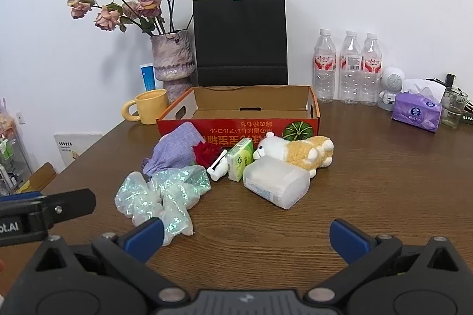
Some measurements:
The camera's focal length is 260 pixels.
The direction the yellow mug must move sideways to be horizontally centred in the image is right.
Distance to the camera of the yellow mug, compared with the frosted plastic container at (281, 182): farther.
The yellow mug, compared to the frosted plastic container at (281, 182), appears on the left side in the image.
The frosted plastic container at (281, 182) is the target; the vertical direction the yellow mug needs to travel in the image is down.
